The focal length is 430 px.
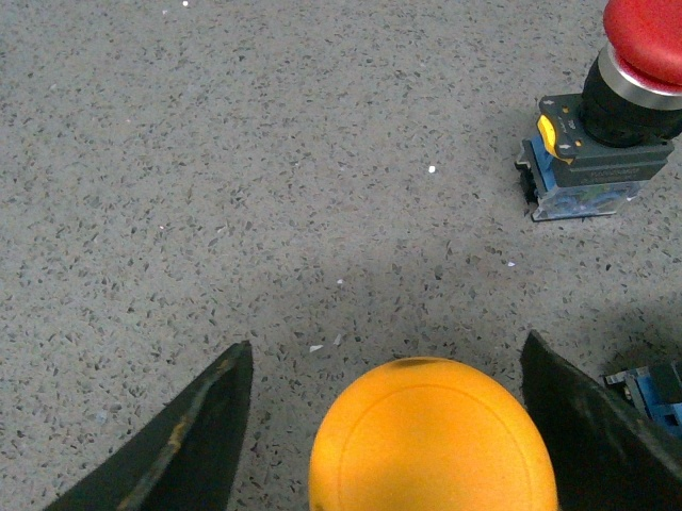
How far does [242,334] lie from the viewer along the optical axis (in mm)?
151

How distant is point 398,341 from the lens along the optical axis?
0.148 metres

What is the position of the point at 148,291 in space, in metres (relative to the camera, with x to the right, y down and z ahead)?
(-0.073, 0.011, 0.160)

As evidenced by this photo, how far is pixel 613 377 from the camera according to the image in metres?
0.133

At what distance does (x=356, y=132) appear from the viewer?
18.7 cm

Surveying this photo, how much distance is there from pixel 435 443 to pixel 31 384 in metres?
0.148

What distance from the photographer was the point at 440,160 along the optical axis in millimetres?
179

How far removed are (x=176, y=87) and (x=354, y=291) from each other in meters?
0.136

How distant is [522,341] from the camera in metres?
0.146

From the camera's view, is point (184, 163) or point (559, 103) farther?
point (184, 163)

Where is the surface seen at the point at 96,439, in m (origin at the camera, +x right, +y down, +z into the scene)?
(-0.081, 0.059, 0.139)

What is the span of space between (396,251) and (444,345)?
0.128 ft

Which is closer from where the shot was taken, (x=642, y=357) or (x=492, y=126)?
(x=642, y=357)

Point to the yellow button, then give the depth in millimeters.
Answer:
[432,441], 66 millimeters

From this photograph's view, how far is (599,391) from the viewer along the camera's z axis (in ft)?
0.262

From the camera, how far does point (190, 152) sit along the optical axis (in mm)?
188

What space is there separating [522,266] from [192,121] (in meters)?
0.156

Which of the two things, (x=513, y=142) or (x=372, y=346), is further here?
(x=513, y=142)
